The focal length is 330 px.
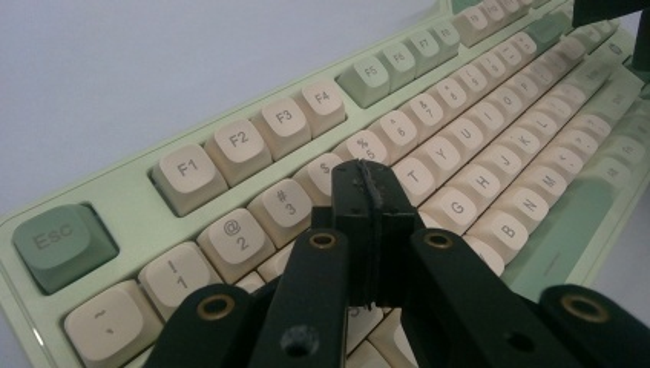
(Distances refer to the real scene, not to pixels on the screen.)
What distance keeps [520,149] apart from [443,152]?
0.041m

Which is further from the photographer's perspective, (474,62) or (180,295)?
(474,62)

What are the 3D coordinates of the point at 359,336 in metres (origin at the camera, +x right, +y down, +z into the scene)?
(0.010, 0.044, 0.097)

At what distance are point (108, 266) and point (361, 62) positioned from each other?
118 mm

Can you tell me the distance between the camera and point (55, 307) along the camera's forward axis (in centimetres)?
8.6

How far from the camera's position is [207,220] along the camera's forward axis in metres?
0.105

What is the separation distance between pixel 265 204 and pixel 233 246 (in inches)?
0.63

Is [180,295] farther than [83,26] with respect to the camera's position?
No

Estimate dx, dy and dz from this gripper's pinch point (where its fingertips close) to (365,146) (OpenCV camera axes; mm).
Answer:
(5, -16, 13)

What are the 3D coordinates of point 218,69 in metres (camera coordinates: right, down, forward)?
(-0.057, -0.062, 0.179)

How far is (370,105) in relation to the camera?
0.146 metres

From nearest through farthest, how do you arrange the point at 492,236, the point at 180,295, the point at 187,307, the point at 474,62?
1. the point at 187,307
2. the point at 180,295
3. the point at 492,236
4. the point at 474,62

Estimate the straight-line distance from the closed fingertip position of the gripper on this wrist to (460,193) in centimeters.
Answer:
4.6

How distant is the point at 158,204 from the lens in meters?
0.105

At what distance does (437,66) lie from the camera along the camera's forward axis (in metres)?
0.167

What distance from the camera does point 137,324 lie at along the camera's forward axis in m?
0.082

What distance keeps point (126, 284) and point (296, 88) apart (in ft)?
0.305

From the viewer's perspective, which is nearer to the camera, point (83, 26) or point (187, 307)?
point (187, 307)

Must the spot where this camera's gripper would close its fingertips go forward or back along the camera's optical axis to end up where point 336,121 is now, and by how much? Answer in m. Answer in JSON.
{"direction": "forward", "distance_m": 0.022}

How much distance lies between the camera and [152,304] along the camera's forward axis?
0.286 ft

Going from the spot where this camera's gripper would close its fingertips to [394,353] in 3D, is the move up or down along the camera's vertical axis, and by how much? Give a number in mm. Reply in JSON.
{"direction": "down", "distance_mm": 47}

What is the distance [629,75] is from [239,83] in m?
0.243

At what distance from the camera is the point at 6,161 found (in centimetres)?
13.2

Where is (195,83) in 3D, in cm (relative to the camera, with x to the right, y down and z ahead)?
(-6.7, -5.2, 17.1)

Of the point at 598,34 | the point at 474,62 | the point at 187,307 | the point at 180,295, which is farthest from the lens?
the point at 598,34

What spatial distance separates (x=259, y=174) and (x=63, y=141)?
3.66 inches

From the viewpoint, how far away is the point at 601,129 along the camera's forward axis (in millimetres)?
167
